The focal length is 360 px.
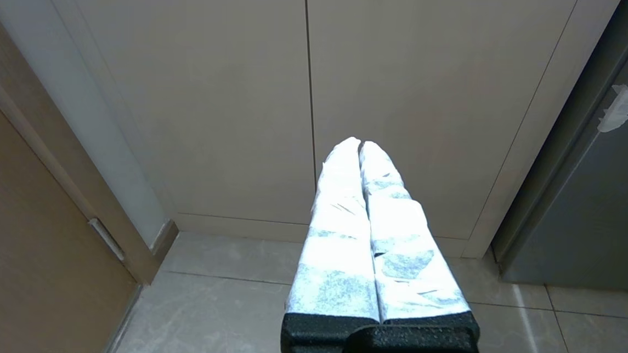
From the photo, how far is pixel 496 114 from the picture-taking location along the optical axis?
0.754 meters

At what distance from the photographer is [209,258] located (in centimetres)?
122.0

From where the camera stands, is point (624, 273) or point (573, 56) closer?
point (573, 56)

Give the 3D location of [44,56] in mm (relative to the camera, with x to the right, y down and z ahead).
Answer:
(-542, -242, 729)

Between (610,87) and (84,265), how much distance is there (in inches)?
47.43

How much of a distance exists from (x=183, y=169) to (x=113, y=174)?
0.179 meters

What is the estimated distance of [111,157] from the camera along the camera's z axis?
947 millimetres

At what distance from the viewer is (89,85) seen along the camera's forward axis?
853 mm

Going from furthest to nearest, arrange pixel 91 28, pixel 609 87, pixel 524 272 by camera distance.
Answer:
pixel 524 272, pixel 91 28, pixel 609 87

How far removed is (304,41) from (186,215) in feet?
2.516

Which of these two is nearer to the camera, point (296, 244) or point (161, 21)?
point (161, 21)

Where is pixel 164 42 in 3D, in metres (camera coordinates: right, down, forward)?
(-0.318, -0.287, 0.766)

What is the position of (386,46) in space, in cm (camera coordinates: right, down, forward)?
(14.2, -25.5, 68.9)

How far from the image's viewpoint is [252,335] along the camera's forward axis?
1023 millimetres

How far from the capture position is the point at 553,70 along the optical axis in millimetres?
665

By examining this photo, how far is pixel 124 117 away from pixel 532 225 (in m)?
1.075

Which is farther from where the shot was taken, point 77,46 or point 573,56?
point 77,46

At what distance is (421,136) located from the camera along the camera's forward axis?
82.8cm

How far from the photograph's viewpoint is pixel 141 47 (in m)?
0.784

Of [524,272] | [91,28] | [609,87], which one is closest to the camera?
[609,87]

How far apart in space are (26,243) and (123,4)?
52.5 cm

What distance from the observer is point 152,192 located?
1.154 m

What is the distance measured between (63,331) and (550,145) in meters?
1.212
